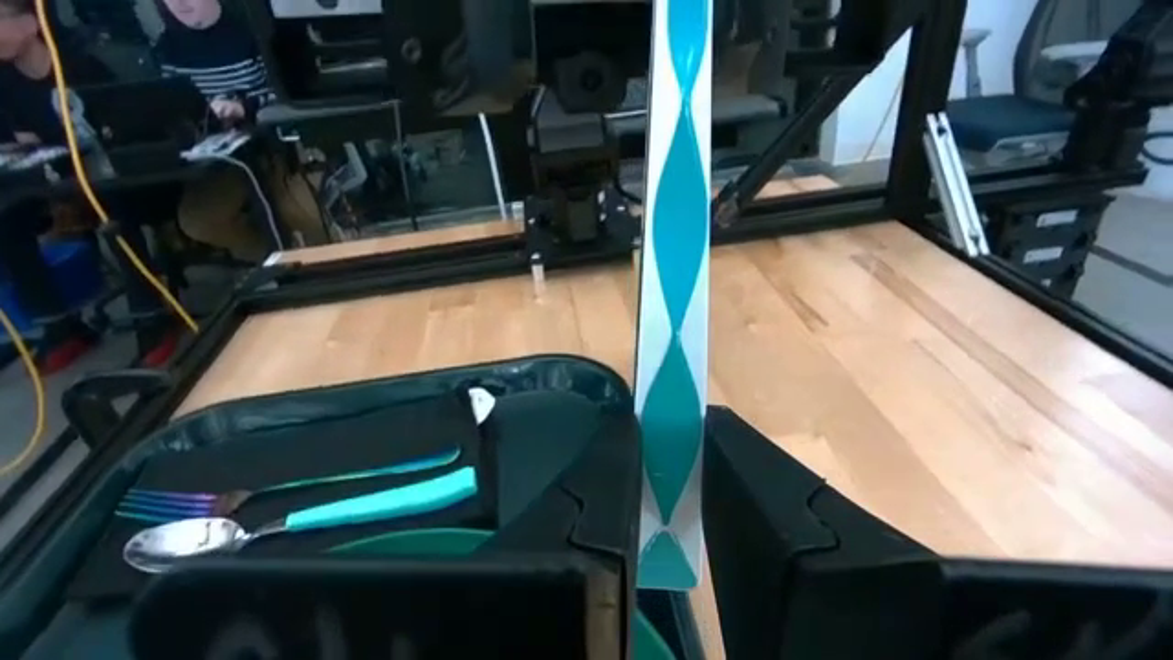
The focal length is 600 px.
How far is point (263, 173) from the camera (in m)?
1.838
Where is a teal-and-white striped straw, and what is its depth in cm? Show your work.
Position in the image: (669, 275)
Opposite edges: (638, 294), (708, 296)
Span in pixels = √((708 − 638)² + (296 − 294)²) = 70 px
Physical span ≈ 1.2 cm
Distance from the camera = focal length × physical span ÷ span in pixels = 600 × 1.2 ÷ 70 = 10.3 cm
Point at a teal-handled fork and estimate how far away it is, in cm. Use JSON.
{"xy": [224, 501], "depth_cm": 37.1}
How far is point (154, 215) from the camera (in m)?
2.113
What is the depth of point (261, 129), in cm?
181.4
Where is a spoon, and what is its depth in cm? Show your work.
Position in the image: (184, 539)
Opposite edges: (123, 557), (475, 478)
Span in pixels = √((475 − 123)² + (557 − 478)²) = 361 px
Physical span ≈ 20.4 cm
Distance from the camera = focal length × physical span ÷ span in pixels = 600 × 20.4 ÷ 361 = 33.9 cm
